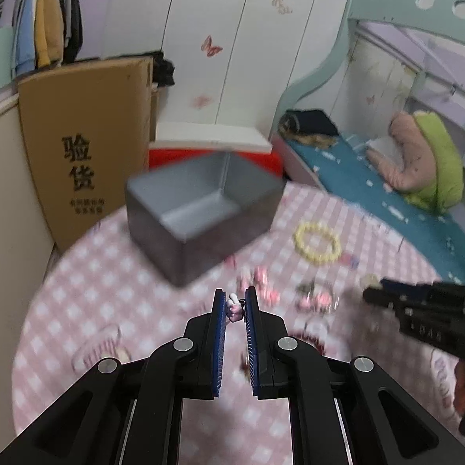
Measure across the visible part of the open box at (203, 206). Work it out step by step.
Actual size ≈ 11.7 cm
Edge pixels: (174, 162), (235, 253)
Size in pixels = √((235 − 174)² + (253 − 162)²) = 110 px
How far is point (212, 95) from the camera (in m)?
1.297
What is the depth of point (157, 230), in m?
0.191
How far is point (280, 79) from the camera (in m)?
1.288
